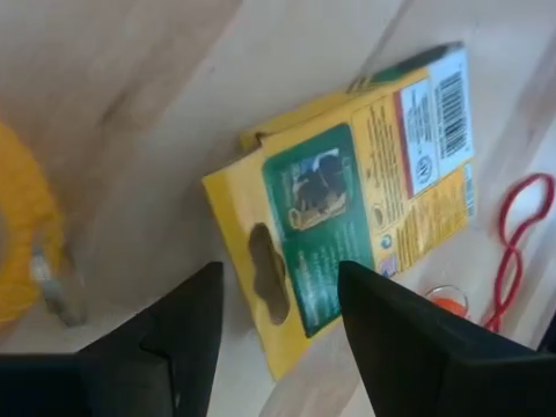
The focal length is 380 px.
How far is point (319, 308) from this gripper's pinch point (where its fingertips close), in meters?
0.019

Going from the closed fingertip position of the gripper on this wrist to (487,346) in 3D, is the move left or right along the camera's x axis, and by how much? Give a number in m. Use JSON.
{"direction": "right", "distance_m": 0.031}

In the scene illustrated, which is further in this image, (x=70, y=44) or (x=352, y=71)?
(x=352, y=71)

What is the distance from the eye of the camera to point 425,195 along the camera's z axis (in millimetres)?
141

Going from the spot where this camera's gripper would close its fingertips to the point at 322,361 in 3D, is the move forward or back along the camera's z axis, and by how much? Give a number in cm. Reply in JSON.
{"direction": "forward", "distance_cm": 3.6}

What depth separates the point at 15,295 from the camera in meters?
0.075

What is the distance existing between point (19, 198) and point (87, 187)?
0.014m

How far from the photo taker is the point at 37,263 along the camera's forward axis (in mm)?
77

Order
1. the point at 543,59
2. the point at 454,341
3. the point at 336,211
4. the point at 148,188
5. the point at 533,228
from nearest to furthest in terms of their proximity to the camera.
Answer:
the point at 454,341, the point at 148,188, the point at 336,211, the point at 543,59, the point at 533,228

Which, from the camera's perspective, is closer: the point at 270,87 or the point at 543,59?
the point at 270,87

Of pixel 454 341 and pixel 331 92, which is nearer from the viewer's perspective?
pixel 454 341

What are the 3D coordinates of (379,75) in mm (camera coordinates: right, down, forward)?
(33, -44, 127)

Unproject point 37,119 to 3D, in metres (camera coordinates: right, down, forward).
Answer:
(-0.050, -0.018, 0.074)

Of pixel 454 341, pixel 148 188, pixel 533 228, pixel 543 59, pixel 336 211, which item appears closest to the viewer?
pixel 454 341

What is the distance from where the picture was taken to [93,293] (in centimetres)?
8.8

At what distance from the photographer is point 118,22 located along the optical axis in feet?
0.262

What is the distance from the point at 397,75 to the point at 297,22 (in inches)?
1.55

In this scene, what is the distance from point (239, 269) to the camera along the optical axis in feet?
0.317

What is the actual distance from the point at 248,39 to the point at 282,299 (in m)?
0.072

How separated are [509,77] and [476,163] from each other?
0.043 meters

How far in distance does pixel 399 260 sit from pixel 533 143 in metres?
0.130

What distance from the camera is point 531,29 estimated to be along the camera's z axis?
0.185m

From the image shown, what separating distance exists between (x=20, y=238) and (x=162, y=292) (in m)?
0.038

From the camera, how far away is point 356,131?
11.4 cm

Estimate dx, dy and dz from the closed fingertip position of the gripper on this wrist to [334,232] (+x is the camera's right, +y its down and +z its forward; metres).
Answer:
(0.015, -0.013, 0.007)

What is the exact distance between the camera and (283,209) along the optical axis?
0.103 meters

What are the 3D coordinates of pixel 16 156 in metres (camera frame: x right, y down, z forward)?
(-0.052, -0.010, 0.071)
